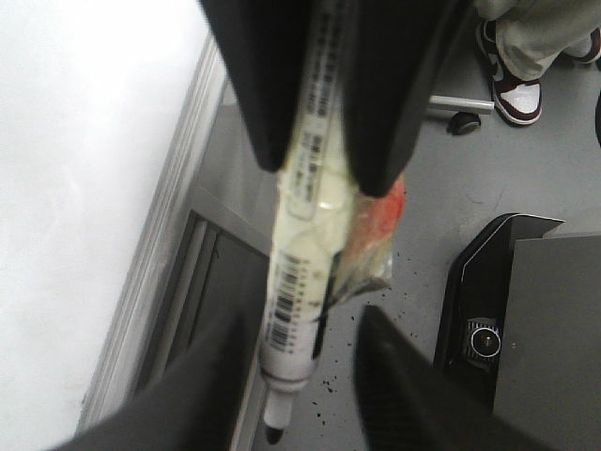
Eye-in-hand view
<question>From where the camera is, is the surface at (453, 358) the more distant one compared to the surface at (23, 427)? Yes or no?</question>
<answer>yes</answer>
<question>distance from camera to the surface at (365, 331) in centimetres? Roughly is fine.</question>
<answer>10 cm</answer>
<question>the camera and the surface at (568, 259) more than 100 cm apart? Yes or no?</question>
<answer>no</answer>
